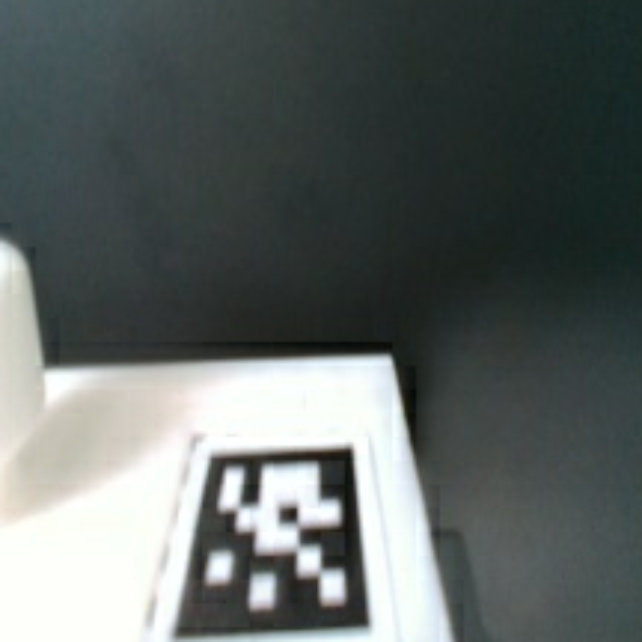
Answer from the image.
What's the distance from my viewpoint to the spot at pixel (453, 390), in cm?
The z-distance from the camera to the spot at pixel (453, 390) is 9.5 centimeters.

Depth to the spot at pixel (414, 361), please. In cm, please.
The estimated depth of the spot at pixel (414, 361) from the camera is 9.4 centimeters.

what depth is the spot at pixel (343, 230) at
In cm, please.
The distance from the camera to the spot at pixel (343, 230) is 9.0 centimeters.

